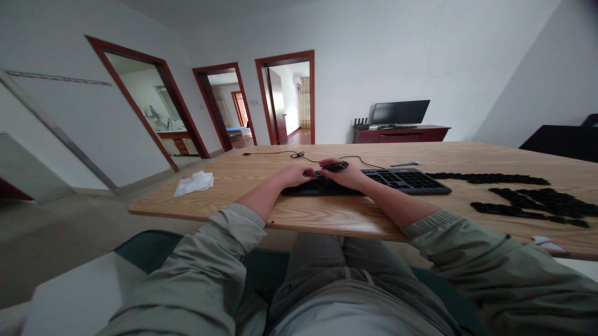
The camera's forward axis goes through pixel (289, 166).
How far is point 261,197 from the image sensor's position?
0.309 meters

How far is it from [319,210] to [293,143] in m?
4.341

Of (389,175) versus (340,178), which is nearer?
(340,178)

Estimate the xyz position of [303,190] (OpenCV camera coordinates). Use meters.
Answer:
(0.039, 0.089, 0.402)

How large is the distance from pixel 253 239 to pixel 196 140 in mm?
3033

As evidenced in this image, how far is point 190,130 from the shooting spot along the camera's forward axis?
2529mm

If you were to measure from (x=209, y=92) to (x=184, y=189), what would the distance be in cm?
316.7

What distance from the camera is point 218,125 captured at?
9.606ft

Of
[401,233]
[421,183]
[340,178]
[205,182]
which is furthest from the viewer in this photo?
[205,182]

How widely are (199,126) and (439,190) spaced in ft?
10.748

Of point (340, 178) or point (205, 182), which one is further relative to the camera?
point (205, 182)

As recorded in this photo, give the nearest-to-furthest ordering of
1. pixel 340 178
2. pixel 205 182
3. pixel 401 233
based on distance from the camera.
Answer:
pixel 401 233, pixel 340 178, pixel 205 182

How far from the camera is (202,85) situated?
8.346 feet

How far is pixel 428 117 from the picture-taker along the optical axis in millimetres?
2101

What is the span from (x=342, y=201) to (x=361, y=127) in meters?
2.409

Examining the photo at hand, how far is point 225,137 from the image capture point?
3.098 meters

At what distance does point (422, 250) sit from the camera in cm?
20.3

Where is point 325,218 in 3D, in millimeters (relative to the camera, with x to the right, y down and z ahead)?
(77, 147, 306)

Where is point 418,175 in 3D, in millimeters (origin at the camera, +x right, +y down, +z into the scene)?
(379, 37, 423)

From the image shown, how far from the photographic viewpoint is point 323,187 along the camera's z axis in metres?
0.402

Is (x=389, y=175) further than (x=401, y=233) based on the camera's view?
Yes

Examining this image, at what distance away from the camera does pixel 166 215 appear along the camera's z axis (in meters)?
0.354

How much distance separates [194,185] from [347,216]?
0.474 meters
